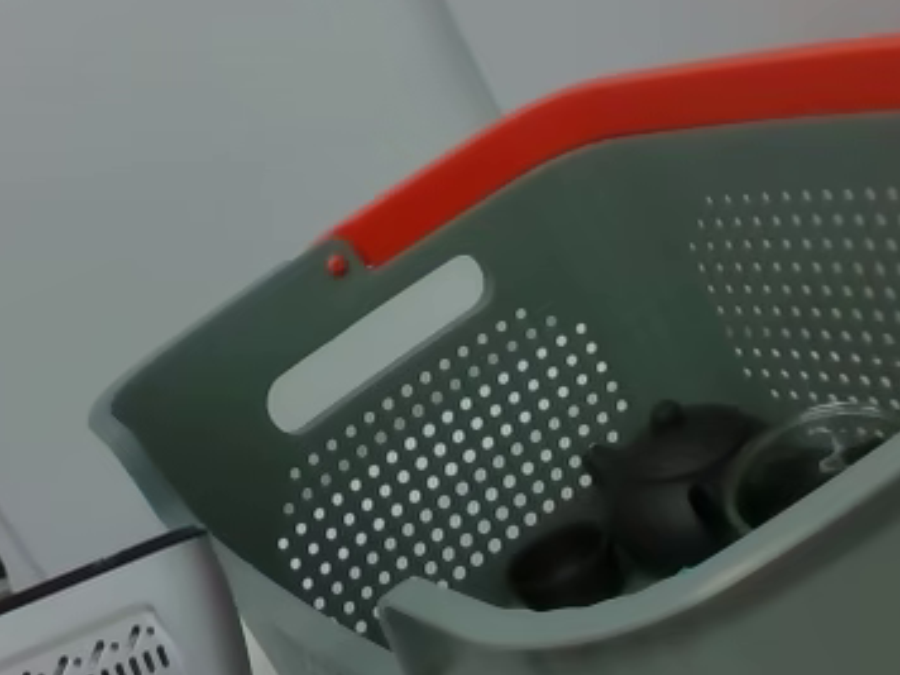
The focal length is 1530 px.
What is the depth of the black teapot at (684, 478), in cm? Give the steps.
Actual size: about 7.1 cm
Opposite edges: (611, 527), (765, 426)
Size in the image = sqrt((765 - 611)^2 + (527 - 426)^2) = 184 px
Distance = focal length * actual size / size in the image = 1530 * 7.1 / 184 = 59.0 cm
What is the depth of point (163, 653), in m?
0.361
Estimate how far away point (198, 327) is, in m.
0.580
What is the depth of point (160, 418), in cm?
56.8
